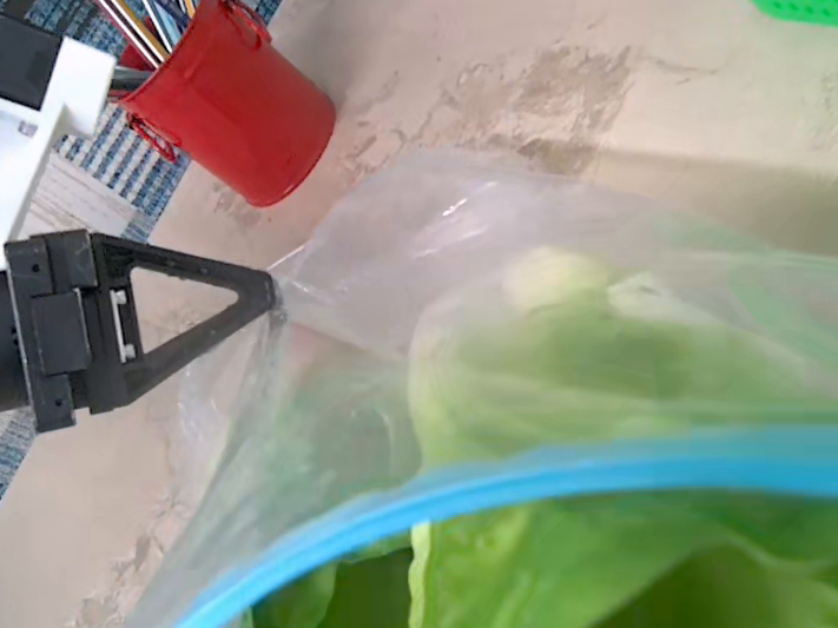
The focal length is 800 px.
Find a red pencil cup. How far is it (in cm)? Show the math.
Location: (224, 105)
Edges: (172, 53), (313, 167)
Apparent span = sqrt((313 - 172)**2 + (167 - 53)**2) = 181 px
Actual span ~ 11.2 cm
Distance = focal length * actual span / apparent span = 800 * 11.2 / 181 = 49.5 cm
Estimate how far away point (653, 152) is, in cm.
35.9
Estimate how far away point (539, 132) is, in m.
0.416
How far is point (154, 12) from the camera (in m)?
0.515
